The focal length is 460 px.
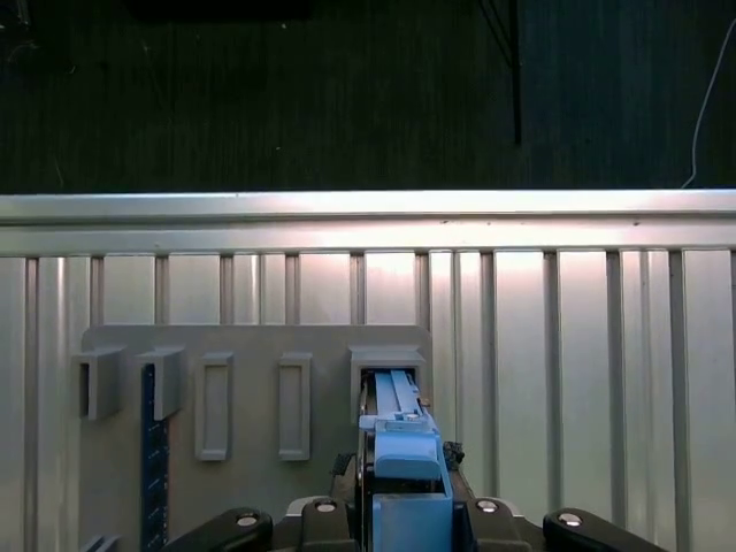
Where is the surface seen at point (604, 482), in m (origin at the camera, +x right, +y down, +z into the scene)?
(0.145, 0.124, 0.277)

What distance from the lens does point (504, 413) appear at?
27.7 centimetres

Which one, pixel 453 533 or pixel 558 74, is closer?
pixel 453 533

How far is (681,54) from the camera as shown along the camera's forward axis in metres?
1.13

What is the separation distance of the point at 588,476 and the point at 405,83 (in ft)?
3.30

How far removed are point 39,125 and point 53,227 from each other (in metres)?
1.05

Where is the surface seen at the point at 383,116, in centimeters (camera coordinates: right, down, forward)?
(3.7, -39.2, 108.3)

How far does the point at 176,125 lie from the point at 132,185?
17.5cm

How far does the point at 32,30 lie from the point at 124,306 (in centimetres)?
119.1

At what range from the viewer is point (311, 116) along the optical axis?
3.542 ft

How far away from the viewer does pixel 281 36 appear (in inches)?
42.58

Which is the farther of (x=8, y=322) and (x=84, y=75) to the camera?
(x=84, y=75)

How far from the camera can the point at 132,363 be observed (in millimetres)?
265

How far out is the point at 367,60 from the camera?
1087 mm

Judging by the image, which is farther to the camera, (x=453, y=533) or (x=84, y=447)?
(x=84, y=447)

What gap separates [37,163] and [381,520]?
1.29 m

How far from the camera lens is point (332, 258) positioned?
27.7 cm

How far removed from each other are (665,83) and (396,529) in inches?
53.85

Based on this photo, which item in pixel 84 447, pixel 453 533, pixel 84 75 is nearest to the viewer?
pixel 453 533

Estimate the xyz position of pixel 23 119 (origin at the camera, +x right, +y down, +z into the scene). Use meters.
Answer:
(-0.822, -0.387, 1.073)

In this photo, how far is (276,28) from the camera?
108.1 centimetres

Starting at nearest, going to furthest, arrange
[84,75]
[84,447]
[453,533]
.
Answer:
[453,533] → [84,447] → [84,75]

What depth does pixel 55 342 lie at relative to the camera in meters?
0.27
